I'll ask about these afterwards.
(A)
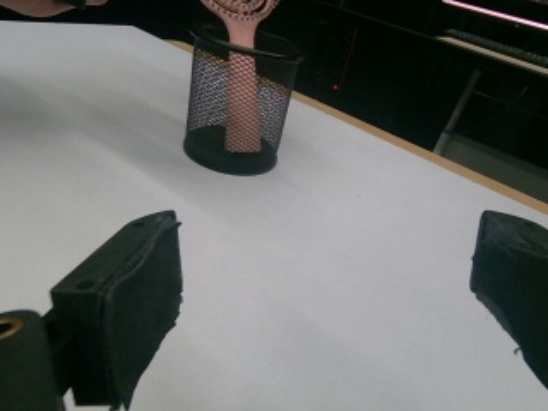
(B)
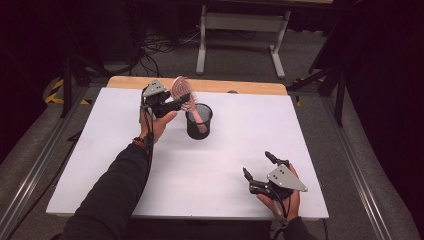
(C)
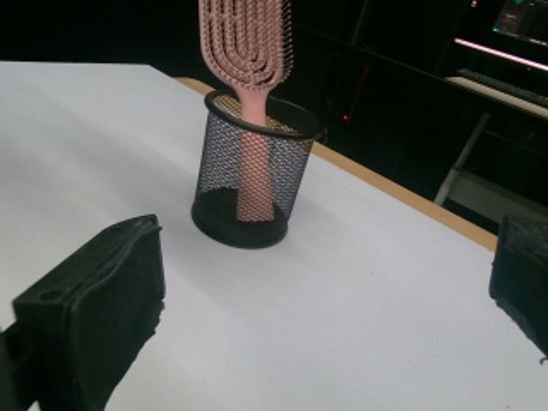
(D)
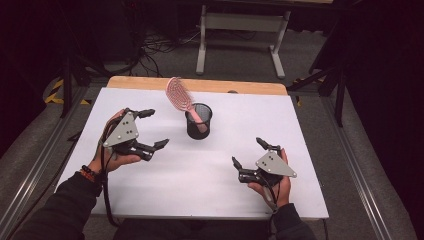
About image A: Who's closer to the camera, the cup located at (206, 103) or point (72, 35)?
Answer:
Going with the cup located at (206, 103).
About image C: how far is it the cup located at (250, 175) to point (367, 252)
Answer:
Looks like 13.6 cm.
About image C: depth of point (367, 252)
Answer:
Approximately 32.9 cm.
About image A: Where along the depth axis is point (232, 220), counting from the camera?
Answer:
Somewhere near 25.5 cm.
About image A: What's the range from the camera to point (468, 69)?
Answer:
It's 146.8 cm away.
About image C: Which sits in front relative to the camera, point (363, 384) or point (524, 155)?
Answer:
Point (363, 384) is nearer the lens.
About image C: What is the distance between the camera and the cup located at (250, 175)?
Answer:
It's about 26.2 cm away.
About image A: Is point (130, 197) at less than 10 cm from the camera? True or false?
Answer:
false
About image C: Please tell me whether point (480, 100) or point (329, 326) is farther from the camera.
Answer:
Point (480, 100) is more distant.
